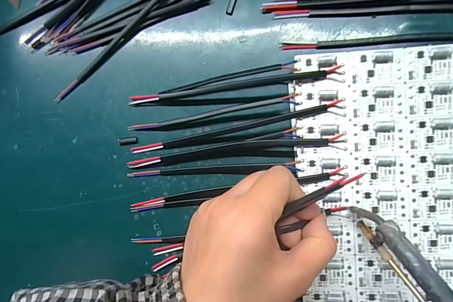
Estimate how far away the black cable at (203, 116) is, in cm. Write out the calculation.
Edges: (127, 130), (297, 96)
Real size ≈ 14.2 cm
Apparent size = √((297 - 127)² + (130 - 96)²) = 173 px
Focal length ≈ 300 px
Depth = focal length × real size / apparent size = 300 × 14.2 / 173 = 24.6 cm
